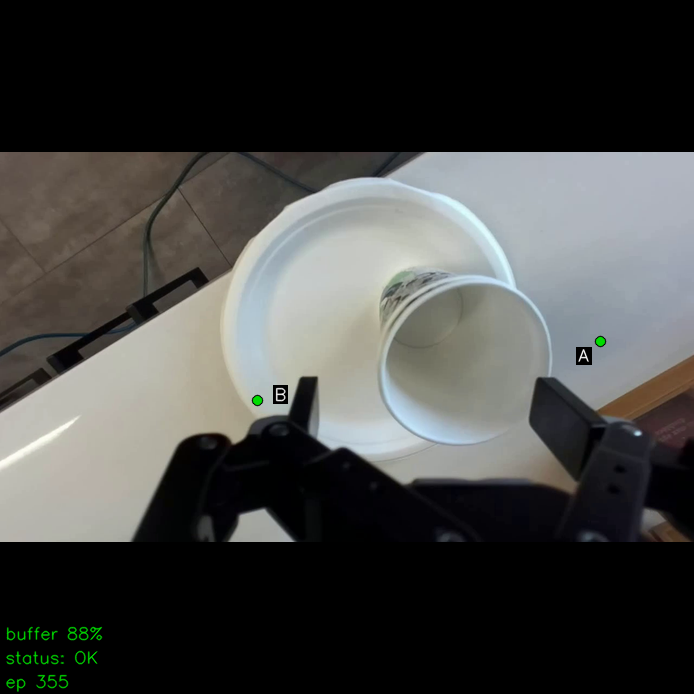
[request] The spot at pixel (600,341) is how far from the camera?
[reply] About 33.3 cm.
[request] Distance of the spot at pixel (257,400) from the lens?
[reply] About 31.5 cm.
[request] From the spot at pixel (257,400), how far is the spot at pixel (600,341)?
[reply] About 28.8 cm.
